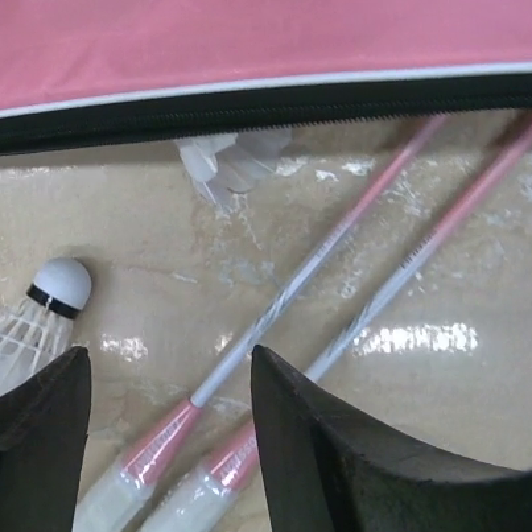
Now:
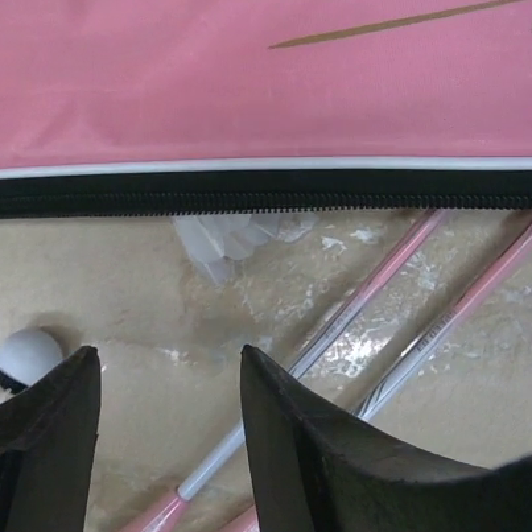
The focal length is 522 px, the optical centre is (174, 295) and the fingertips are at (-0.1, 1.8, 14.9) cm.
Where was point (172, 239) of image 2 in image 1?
[184, 176]
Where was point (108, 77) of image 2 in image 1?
[120, 24]
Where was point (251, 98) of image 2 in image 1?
[233, 33]
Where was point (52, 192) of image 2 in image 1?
[75, 123]
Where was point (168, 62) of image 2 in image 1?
[166, 9]
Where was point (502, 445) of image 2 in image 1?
[489, 359]
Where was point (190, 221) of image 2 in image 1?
[191, 146]
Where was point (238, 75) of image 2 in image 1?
[222, 16]
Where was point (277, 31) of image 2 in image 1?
out of view
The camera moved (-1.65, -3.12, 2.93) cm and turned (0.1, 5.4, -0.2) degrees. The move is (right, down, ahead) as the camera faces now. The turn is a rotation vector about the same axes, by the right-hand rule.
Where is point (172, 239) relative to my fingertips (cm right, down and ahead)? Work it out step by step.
In image 1: (184, 176)
Lens distortion: small
With the camera's turn undone = (184, 176) rotated by (-0.1, -5.4, 0.2) degrees = (135, 177)
Shift in y = 177 - 239 = -62 px
Pixels from centre = 177 - 295 = -118 px
Depth = (focal length * move down - pixels from centre * move ahead) / shift = (522 * (-3.12) - (-118) * 2.93) / (-62) = (-1628.64 - (-345.74)) / (-62) = -1282.9 / (-62) = 20.7 cm
Right of the camera = (x - centre x) * depth / focal length = (172 - 174) * 20.7 / 522 = -0.1 cm
Down from the camera = (y - centre y) * depth / focal length = (239 - 295) * 20.7 / 522 = -2.2 cm
Offset = (right, down, depth) - fingertips = (-0.1, -2.2, 20.7) - (-0.1, 1.8, 14.9) = (0.0, -4.0, 5.8) cm
Between the fingers? no
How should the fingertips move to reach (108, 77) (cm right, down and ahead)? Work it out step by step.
In image 1: (120, 24)
Lens distortion: small
With the camera's turn undone = (120, 24) rotated by (-0.1, -5.4, 0.2) degrees = (71, 21)
Shift in y = 21 - 77 = -56 px
Pixels from centre = 21 - 295 = -274 px
Depth = (focal length * move down - pixels from centre * move ahead) / shift = (522 * (-3.12) - (-274) * 2.93) / (-56) = (-1628.64 - (-802.82)) / (-56) = -825.82 / (-56) = 14.7 cm
Right of the camera = (x - centre x) * depth / focal length = (108 - 174) * 14.7 / 522 = -1.9 cm
Down from the camera = (y - centre y) * depth / focal length = (77 - 295) * 14.7 / 522 = -6.1 cm
Offset = (right, down, depth) - fingertips = (-1.9, -6.1, 14.7) - (-0.1, 1.8, 14.9) = (-1.8, -7.9, -0.2) cm
Between the fingers? no
